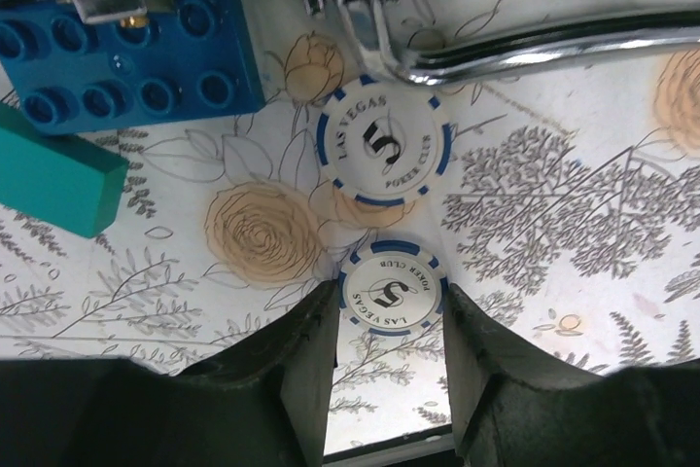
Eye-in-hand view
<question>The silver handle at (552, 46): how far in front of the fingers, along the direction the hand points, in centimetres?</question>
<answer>2.3 cm.</answer>
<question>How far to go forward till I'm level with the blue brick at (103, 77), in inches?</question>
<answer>0.8 in.</answer>
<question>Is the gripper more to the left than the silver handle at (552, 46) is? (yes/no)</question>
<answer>Yes.</answer>
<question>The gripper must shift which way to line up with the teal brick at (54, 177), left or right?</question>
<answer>Left.</answer>
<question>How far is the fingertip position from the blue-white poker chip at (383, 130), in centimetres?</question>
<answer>5.7 cm.</answer>
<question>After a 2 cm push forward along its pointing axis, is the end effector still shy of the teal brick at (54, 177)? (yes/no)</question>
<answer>No.</answer>
